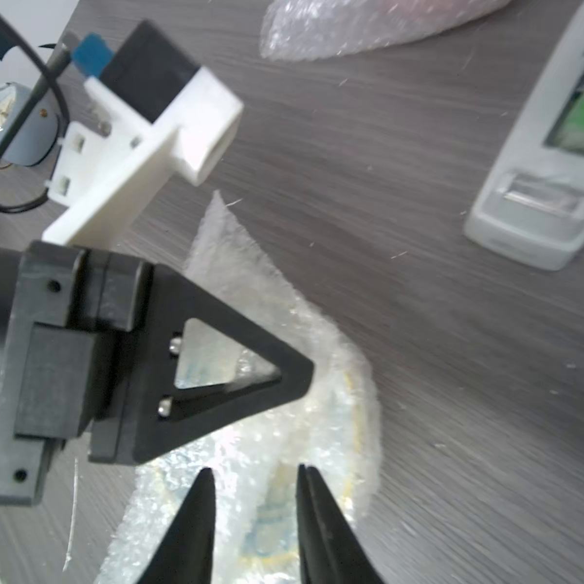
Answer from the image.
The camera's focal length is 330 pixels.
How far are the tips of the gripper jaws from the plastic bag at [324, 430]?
0.067 m
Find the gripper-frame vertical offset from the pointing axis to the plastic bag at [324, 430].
0.037 m down
